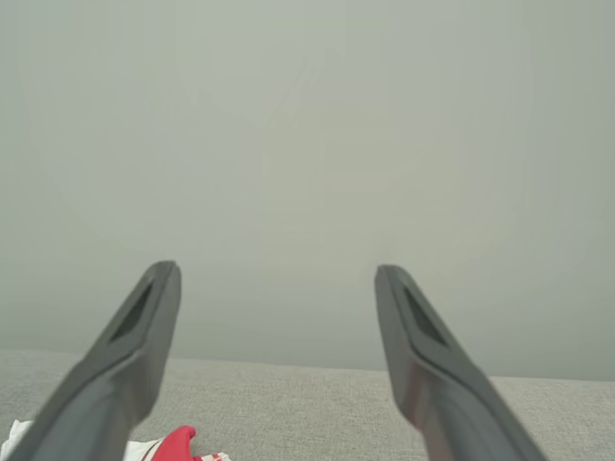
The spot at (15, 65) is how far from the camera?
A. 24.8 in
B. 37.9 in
A
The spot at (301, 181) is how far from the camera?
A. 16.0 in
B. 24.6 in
B
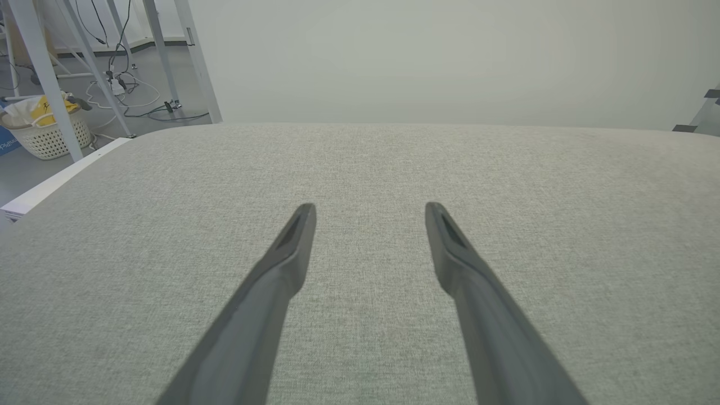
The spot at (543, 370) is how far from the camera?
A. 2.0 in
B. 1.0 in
A
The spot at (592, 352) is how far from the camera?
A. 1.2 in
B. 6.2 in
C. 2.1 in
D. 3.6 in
B
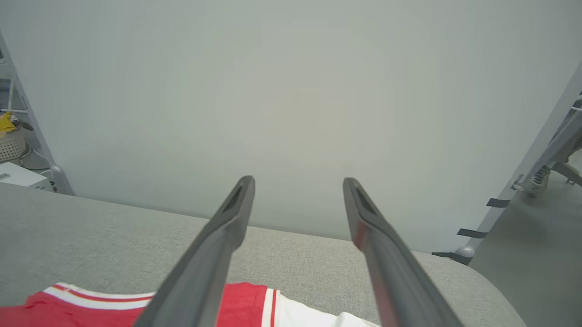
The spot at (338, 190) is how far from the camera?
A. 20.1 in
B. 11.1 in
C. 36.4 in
A
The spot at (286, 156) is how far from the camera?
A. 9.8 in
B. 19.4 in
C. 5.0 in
B
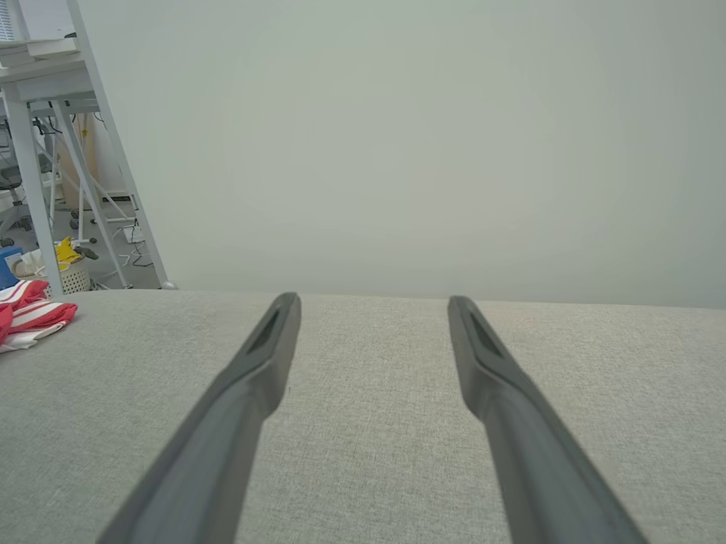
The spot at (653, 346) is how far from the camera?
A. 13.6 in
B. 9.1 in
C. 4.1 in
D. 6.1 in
A
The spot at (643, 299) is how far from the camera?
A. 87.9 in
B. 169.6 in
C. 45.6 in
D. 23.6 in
D
